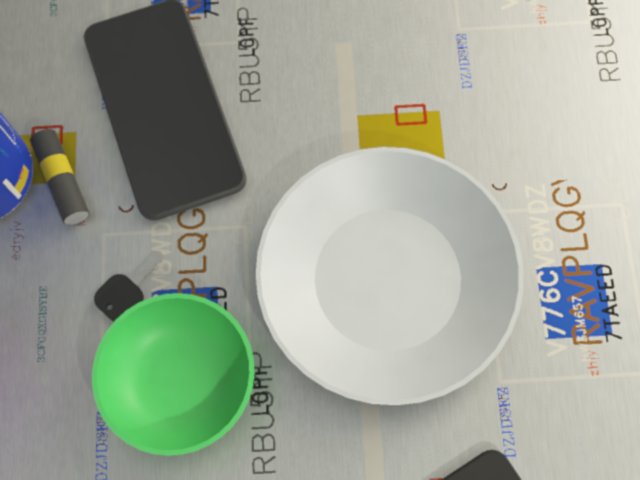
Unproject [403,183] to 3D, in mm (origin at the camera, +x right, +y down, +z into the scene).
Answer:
(55, -37, 603)

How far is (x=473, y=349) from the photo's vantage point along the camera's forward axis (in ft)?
1.851

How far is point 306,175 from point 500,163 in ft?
0.439

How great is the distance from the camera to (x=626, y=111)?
63.0cm

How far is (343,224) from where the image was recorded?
1.981 ft

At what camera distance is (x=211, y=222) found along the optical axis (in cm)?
61.0

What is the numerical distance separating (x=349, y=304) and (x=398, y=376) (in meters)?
0.057

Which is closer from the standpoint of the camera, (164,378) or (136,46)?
(164,378)

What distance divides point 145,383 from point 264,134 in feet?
0.609

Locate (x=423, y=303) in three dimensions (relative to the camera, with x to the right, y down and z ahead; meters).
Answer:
(0.066, 0.041, 0.587)

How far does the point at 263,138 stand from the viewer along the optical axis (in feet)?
2.060

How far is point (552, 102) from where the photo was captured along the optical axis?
2.076 feet

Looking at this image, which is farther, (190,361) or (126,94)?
(126,94)

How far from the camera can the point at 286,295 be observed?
579mm

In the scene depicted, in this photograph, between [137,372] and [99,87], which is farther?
[99,87]

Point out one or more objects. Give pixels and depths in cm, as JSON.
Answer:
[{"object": "key", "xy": [124, 289], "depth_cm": 59.4}, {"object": "battery", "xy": [59, 177], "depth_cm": 60.2}]

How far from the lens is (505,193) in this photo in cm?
61.3

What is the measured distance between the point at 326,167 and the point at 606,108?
201mm
